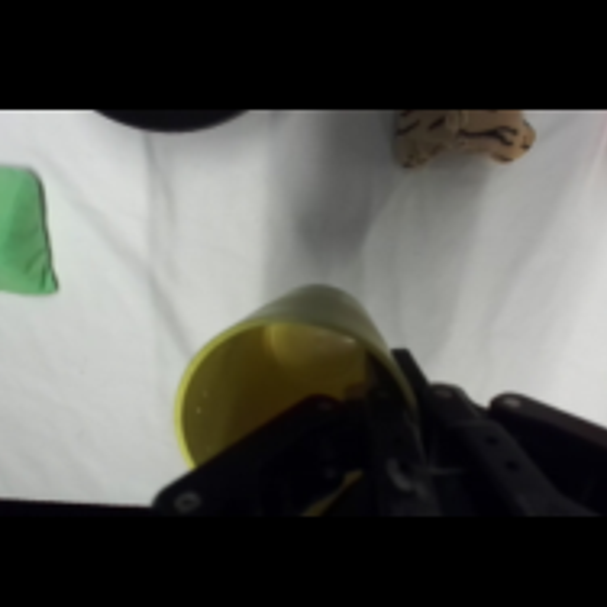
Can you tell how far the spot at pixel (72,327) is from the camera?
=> About 13.8in from the camera.
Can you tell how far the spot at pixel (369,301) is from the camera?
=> About 12.8in from the camera.
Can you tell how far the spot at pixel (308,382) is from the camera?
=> About 7.7in from the camera.
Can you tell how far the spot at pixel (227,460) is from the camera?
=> About 3.6in from the camera.
